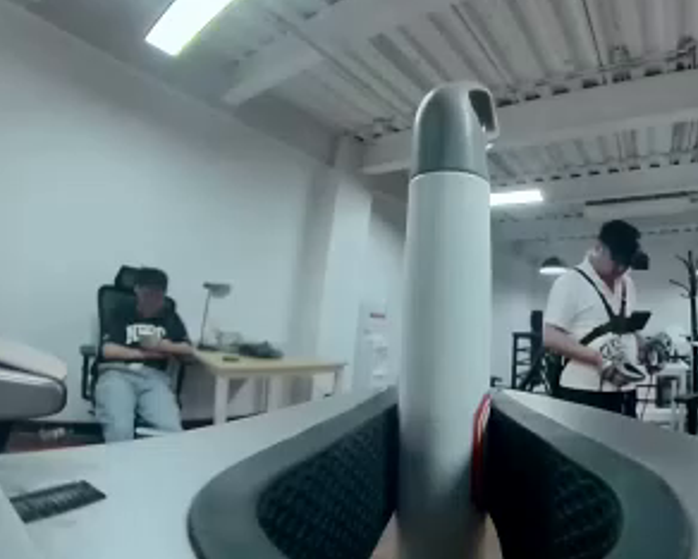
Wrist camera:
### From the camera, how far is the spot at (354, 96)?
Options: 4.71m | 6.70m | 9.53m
4.71m

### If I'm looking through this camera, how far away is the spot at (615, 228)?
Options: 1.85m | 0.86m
1.85m

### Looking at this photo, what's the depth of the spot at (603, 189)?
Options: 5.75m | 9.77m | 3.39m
5.75m

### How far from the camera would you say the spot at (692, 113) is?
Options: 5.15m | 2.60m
2.60m

